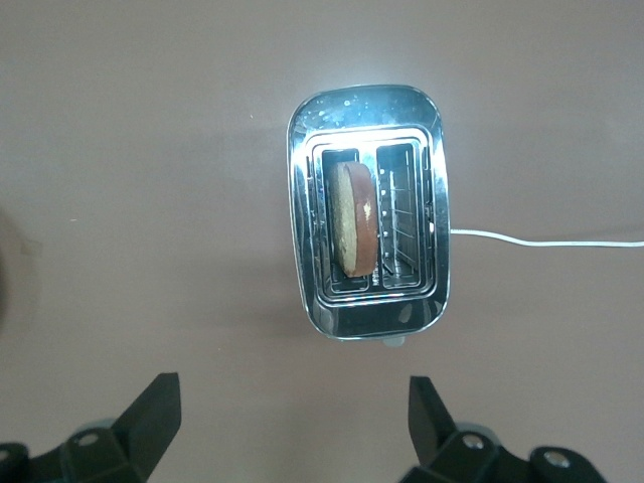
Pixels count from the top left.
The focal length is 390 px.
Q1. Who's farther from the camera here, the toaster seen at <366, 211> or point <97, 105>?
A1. Point <97, 105>

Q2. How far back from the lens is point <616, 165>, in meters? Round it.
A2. ~0.56 meters

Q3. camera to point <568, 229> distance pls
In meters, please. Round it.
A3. ~0.57 meters

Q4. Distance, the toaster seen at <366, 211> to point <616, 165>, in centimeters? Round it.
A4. ~46 centimeters

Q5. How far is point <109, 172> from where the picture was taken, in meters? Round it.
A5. ~0.54 meters

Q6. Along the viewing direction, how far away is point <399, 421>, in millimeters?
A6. ~607 millimeters

